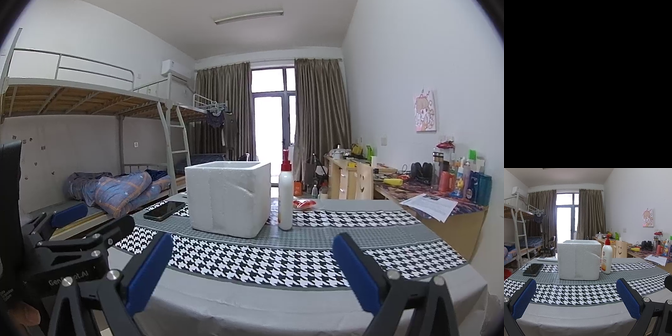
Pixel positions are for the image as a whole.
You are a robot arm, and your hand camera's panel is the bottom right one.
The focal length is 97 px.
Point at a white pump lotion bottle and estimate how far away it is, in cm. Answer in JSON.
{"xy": [606, 259], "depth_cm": 44.7}
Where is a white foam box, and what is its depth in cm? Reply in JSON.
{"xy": [579, 259], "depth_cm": 38.0}
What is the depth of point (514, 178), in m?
2.193
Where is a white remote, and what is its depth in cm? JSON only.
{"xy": [546, 259], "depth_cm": 64.5}
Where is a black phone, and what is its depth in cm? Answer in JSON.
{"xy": [533, 267], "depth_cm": 50.0}
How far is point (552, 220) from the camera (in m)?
3.631
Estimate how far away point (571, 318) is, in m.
0.198
